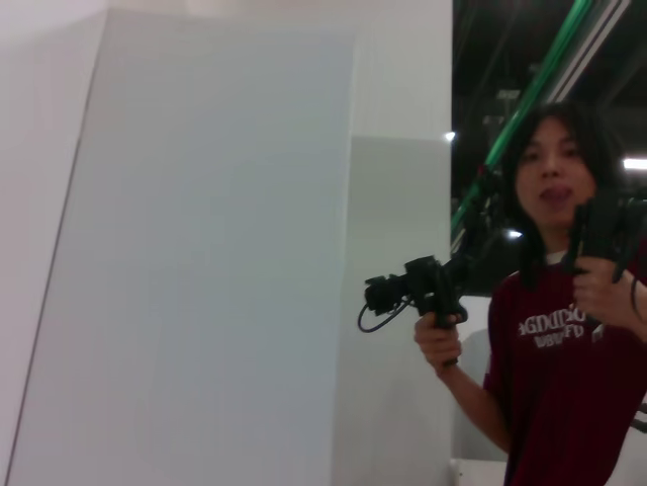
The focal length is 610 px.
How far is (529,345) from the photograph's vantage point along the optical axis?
1140mm

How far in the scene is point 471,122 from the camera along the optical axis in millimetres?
4652

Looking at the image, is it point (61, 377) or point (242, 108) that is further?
point (242, 108)

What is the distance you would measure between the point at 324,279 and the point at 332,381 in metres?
0.138

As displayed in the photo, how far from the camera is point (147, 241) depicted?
85.3 centimetres

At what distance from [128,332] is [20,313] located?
0.131m

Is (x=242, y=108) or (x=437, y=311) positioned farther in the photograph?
(x=437, y=311)

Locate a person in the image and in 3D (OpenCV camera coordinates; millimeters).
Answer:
(566, 334), at (438, 156, 1090)

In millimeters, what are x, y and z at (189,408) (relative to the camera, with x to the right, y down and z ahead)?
(-162, 208, 789)

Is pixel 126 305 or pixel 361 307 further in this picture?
pixel 361 307

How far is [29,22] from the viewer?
2.441 feet

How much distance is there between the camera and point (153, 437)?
77.7cm

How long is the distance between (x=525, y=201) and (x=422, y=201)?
698 millimetres

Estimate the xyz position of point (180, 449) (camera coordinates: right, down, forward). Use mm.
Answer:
(-170, 254, 774)

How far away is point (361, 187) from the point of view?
1869 mm

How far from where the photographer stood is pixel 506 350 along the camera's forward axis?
46.77 inches

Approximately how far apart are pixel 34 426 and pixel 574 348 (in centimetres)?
85.0

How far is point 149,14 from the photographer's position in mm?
955
